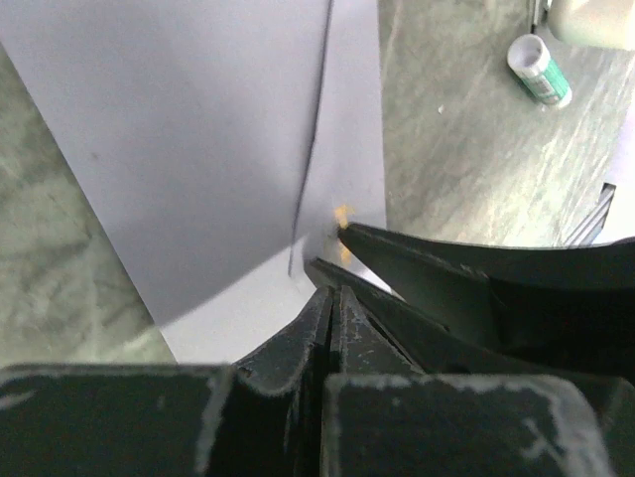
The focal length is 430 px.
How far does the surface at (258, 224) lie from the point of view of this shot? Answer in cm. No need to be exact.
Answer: Somewhere near 15 centimeters.
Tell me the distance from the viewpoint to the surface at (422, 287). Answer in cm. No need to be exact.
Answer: Depth: 17 centimeters.
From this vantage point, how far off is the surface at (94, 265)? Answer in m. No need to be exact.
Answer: Approximately 0.12 meters.
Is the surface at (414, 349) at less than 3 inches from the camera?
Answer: no
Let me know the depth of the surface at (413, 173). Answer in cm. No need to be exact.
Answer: Around 21 centimeters.
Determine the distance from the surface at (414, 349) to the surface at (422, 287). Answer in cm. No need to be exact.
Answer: Around 5 centimeters, point to point.
